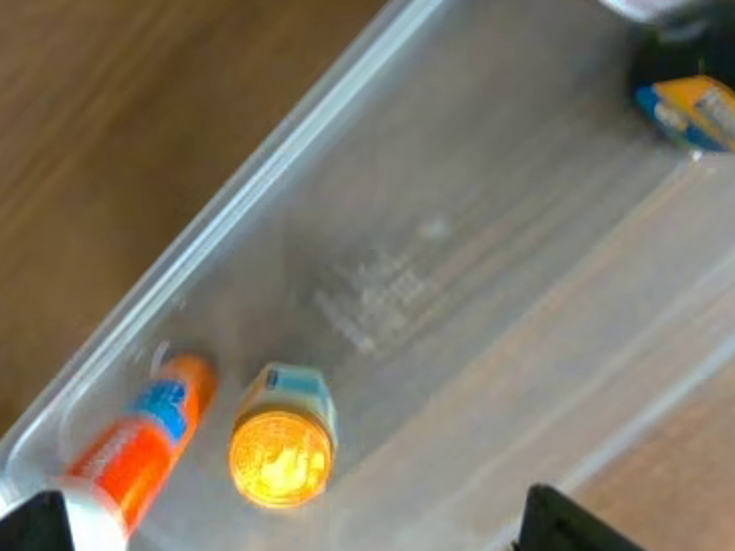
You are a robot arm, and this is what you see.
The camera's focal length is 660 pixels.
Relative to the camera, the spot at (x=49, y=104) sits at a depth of 272 mm.
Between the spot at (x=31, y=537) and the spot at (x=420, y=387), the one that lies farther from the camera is the spot at (x=420, y=387).
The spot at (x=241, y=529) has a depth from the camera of 309 mm.
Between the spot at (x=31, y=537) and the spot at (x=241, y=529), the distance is 249 mm.
